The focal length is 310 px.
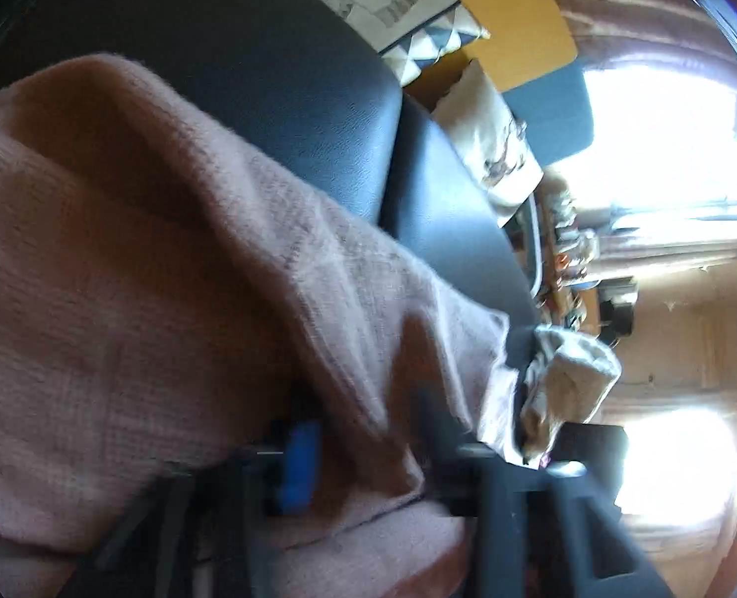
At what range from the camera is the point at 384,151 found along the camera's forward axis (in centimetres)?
23.7

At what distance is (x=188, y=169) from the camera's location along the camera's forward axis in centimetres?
7.9

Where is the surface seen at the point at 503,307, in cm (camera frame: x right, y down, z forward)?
(20.8, 1.1, 44.1)

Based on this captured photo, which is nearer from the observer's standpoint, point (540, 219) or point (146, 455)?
point (146, 455)

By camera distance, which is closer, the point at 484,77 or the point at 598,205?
the point at 484,77

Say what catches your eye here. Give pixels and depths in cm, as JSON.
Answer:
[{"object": "pink knitted sweater", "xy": [147, 281], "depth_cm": 8.3}, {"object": "beige cloth", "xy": [574, 375], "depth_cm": 50.2}, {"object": "pale cushion", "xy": [499, 146], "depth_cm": 71.0}, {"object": "black padded seat", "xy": [320, 81], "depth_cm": 18.5}]

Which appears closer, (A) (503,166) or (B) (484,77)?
(B) (484,77)

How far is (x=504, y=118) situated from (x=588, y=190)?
97.1 cm

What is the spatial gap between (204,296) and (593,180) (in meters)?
1.73

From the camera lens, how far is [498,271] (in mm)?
438

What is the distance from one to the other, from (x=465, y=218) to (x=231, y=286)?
31.5cm

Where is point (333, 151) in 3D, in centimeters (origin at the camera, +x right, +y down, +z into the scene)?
(-2.3, -10.0, 18.9)

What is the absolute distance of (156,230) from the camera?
0.09 m

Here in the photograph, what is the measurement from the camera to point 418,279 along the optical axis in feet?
0.51

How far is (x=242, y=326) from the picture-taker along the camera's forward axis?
0.10 metres

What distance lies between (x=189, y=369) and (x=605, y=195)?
1.88m

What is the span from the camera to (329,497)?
0.335ft

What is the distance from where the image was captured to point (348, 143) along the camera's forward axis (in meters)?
0.20
